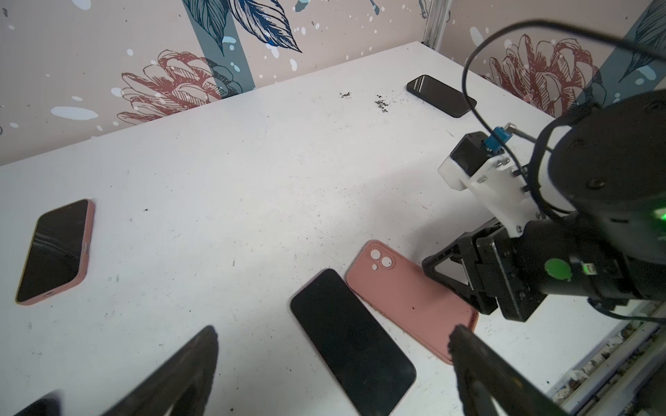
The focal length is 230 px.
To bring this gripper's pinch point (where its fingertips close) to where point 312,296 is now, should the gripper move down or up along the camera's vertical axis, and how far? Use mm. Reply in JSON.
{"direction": "down", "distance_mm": 60}

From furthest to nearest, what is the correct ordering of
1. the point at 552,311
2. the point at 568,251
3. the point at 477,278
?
the point at 552,311
the point at 477,278
the point at 568,251

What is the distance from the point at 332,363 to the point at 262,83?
23.90 inches

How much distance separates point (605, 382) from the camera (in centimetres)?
24.9

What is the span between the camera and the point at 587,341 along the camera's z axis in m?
0.262

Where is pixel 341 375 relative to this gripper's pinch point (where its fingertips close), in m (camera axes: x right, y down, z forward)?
(0.011, 0.121, 0.154)

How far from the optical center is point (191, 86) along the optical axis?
545 mm

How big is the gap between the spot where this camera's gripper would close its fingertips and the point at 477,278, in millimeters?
174

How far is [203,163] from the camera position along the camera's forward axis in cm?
44.8

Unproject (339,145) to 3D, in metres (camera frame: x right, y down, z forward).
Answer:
(0.016, -0.107, 0.465)

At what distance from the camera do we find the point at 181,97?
0.549m

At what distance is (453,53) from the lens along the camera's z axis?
0.708 metres

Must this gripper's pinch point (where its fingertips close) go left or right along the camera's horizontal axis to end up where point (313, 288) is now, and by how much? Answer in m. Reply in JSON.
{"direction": "left", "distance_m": 0.023}

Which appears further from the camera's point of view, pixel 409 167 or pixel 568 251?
pixel 409 167

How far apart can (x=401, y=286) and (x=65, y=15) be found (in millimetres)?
680

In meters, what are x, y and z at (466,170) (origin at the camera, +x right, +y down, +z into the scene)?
(0.124, -0.028, 0.216)

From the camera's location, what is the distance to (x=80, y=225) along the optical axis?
1.186ft

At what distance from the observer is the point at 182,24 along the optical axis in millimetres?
473

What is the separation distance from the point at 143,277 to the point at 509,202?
17.35 inches

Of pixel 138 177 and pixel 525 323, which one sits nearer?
pixel 525 323

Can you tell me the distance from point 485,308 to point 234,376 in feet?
0.861

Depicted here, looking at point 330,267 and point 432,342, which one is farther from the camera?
point 330,267

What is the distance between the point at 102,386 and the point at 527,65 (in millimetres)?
910

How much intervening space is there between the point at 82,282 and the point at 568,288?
537 millimetres

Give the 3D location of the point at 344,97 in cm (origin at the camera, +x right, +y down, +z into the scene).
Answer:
(3.2, -23.5, 56.1)

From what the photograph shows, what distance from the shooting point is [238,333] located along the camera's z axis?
27.8 centimetres

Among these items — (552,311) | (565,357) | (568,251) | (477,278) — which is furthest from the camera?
(552,311)
